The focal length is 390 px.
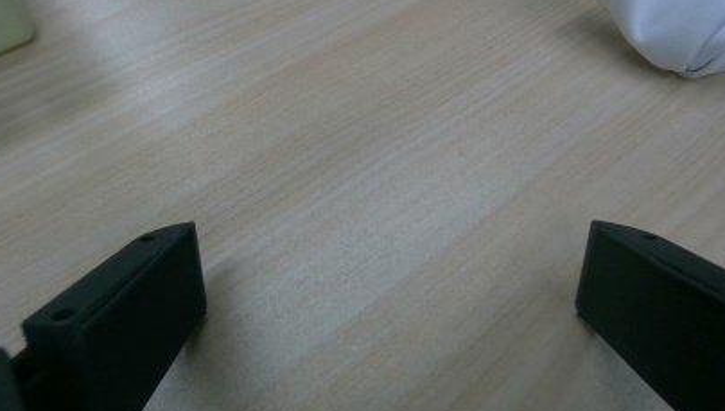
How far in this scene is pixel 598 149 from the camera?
0.405 feet

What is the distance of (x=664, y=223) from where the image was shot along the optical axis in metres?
0.112

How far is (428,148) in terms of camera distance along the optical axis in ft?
0.402

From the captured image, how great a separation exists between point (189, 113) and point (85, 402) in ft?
0.314

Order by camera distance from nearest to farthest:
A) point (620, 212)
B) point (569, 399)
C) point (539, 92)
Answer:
point (569, 399) → point (620, 212) → point (539, 92)

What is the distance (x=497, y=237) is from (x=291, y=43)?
3.94 inches

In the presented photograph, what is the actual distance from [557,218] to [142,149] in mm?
127

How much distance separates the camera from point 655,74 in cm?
13.9

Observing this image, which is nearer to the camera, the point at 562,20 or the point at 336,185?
the point at 336,185

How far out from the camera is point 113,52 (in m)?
0.140

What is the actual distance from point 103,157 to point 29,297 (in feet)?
0.144

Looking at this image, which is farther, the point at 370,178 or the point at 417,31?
the point at 417,31

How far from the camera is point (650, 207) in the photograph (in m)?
0.114

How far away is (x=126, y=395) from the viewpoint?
0.200ft

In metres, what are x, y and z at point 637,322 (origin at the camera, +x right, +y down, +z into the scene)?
(0.051, 0.021, 0.071)

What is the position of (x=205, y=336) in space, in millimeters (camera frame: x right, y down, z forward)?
(-39, 32, 96)

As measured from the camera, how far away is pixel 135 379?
0.063 metres
